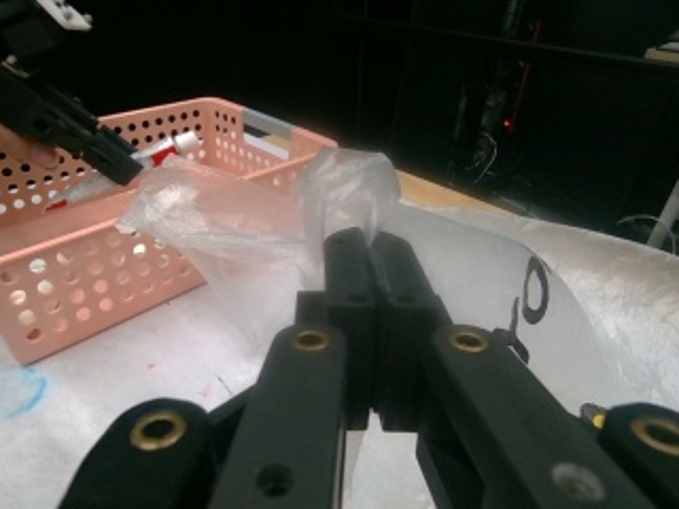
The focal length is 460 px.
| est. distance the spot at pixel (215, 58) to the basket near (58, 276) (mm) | 1313 |
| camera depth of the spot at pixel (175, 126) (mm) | 501 |
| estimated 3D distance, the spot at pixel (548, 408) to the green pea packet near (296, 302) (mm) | Not in the image. |
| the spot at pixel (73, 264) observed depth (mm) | 271 |
